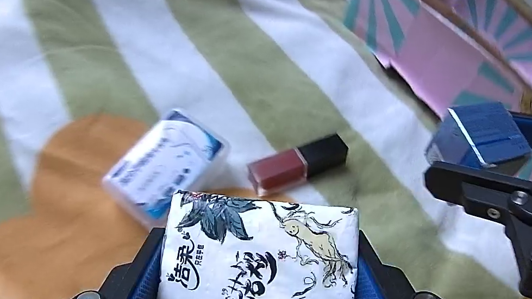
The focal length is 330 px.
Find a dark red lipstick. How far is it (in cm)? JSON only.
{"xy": [296, 163], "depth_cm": 26.3}
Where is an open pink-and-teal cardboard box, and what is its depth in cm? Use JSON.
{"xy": [437, 46], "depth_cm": 27.2}
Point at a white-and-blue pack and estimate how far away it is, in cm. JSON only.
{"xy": [166, 163], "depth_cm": 23.2}
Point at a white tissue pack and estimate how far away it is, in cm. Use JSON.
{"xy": [258, 274], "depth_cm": 9.4}
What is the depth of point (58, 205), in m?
0.228
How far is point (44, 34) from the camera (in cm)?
27.7
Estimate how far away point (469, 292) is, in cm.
22.1
